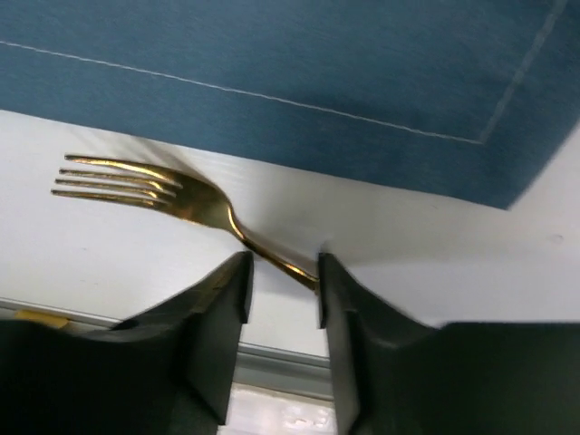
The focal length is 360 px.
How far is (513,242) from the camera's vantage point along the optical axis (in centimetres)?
12.7

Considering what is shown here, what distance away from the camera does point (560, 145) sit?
99mm

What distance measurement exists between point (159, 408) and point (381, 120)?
0.285 ft

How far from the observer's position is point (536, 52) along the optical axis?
84mm

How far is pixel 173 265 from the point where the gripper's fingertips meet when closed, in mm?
52

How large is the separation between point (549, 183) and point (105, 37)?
5.36 inches

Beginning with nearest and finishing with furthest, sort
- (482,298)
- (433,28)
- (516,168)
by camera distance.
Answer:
(433,28)
(516,168)
(482,298)

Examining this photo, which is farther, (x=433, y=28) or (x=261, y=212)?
(x=261, y=212)

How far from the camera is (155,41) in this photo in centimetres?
9.4

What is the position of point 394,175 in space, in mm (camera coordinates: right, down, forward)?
(30, -12, 112)

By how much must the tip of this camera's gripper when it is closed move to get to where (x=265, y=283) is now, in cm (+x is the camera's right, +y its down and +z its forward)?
(-0.9, 1.2, 1.3)

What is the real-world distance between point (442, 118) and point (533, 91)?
0.02 m

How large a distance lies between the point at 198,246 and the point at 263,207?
0.126ft

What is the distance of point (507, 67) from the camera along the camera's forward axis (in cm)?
8.8

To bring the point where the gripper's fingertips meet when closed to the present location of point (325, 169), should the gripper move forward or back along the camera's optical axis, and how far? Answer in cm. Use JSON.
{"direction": "back", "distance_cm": 3.5}

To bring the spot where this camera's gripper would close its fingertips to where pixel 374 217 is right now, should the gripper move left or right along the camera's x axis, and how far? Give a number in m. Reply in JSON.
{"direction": "right", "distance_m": 0.033}

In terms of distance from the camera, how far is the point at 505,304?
15.1cm

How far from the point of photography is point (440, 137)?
102mm

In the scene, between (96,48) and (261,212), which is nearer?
(96,48)

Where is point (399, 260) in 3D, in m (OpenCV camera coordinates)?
(0.040, 0.018, 0.141)

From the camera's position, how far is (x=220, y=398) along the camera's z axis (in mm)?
100

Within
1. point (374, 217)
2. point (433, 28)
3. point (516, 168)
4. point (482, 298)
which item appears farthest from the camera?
point (482, 298)

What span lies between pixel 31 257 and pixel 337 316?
162 mm

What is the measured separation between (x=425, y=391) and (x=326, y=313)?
8.3 cm

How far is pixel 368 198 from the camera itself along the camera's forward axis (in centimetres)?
12.2

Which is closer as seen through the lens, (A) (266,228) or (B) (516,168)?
(B) (516,168)

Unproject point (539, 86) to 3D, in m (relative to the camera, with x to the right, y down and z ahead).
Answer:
(0.062, -0.033, 0.090)
